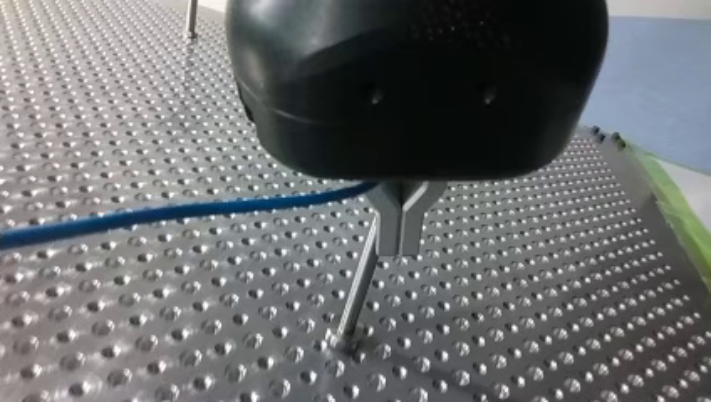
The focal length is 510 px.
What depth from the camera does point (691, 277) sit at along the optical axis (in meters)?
0.41

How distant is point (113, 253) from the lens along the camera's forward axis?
259 mm

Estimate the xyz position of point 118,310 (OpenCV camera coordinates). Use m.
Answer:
(-0.109, 0.042, 0.230)

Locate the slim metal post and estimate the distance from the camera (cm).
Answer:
(359, 290), 23.2 cm

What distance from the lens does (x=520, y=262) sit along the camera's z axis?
0.36 m

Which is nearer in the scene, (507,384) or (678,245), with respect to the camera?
(507,384)

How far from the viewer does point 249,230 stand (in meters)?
0.31

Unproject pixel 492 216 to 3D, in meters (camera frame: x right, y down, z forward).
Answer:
(0.104, 0.000, 0.405)

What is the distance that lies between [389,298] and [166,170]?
17.3 cm

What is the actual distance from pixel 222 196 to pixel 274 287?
0.287 ft

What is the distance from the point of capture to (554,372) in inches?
10.60

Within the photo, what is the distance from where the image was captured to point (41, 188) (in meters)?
0.29

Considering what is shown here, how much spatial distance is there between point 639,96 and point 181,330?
899 mm

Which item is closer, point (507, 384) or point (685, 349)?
point (507, 384)

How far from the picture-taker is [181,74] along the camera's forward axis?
49.5cm

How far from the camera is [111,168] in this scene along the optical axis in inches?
12.79

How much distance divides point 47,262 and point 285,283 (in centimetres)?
11.4

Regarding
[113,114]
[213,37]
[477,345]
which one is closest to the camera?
[477,345]
